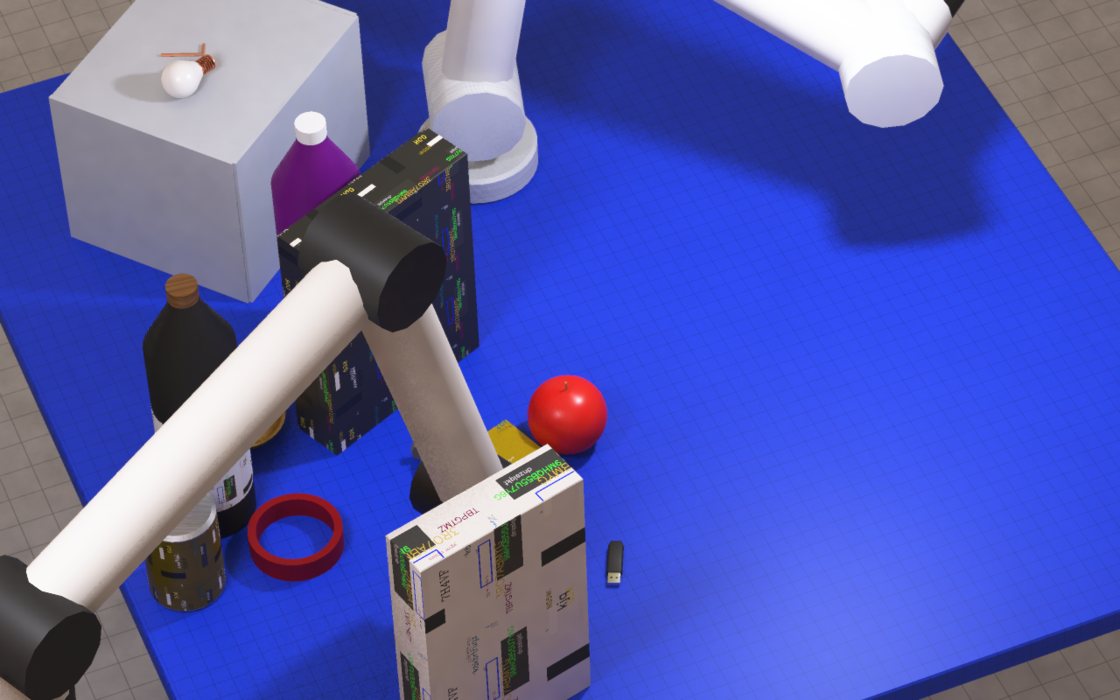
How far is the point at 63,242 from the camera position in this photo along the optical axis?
14.128 ft

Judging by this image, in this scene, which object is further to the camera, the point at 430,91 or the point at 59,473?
the point at 59,473

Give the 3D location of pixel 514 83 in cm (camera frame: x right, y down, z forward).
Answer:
(-4.6, -27.5, 426.8)

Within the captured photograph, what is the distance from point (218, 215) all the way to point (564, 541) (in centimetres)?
64.6

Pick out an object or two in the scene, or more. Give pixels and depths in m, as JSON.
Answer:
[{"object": "bulb", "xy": [185, 75], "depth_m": 4.136}]

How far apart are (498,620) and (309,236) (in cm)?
43.9

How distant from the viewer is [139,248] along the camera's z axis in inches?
167.96

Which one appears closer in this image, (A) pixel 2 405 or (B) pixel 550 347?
(B) pixel 550 347

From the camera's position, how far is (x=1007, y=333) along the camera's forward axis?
4179mm

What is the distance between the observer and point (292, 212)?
4003 millimetres

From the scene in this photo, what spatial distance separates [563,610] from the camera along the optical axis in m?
3.778

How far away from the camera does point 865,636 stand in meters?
3.915

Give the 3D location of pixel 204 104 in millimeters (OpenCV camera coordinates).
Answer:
(-357, -246, 4155)

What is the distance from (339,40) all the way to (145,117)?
0.723 ft

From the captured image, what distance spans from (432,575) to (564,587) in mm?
183

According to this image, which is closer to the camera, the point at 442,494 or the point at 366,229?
the point at 366,229

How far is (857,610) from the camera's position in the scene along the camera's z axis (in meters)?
3.938

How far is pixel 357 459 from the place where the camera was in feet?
13.409
